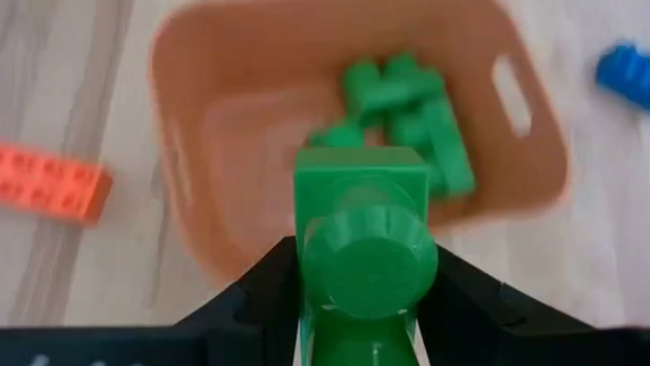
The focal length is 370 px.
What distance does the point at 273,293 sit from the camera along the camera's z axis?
0.224 feet

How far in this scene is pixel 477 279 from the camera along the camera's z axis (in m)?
0.08

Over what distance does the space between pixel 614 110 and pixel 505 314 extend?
341mm

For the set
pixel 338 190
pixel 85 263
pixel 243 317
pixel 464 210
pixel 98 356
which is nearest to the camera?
pixel 98 356

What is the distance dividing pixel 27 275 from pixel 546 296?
0.33 meters

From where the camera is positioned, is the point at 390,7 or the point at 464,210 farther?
the point at 464,210

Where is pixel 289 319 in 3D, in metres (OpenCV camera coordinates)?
(-0.008, 0.030, 0.079)

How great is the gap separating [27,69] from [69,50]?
0.03 meters

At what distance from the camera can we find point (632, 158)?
303 millimetres

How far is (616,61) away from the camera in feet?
1.00

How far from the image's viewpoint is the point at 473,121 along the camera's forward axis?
0.822 ft

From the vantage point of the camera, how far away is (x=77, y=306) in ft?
0.66

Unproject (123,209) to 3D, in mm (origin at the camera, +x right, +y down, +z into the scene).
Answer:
(-124, 16, 220)

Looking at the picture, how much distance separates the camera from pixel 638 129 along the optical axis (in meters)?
0.31

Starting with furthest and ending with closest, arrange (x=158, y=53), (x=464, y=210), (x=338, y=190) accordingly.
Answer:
(x=464, y=210)
(x=158, y=53)
(x=338, y=190)

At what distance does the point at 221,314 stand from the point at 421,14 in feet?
0.73

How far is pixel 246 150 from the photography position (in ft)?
0.79

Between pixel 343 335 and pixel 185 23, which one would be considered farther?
pixel 185 23

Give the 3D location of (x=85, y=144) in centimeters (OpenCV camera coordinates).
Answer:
(-15.1, -2.4, 22.6)

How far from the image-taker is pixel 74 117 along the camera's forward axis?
0.751 ft

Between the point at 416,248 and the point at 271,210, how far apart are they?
0.17 meters

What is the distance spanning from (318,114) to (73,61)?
167mm
